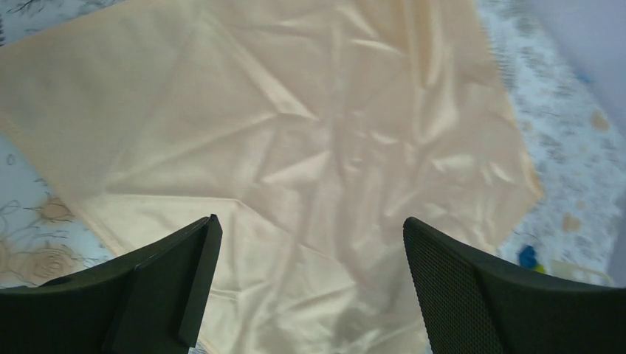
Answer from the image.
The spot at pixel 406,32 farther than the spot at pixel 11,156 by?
around 14.5 cm

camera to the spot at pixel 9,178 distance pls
around 19.4 cm

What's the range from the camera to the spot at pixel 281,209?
around 28.7 cm

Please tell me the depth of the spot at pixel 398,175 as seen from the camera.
around 35.4 cm

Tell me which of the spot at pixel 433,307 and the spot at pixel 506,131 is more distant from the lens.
the spot at pixel 506,131

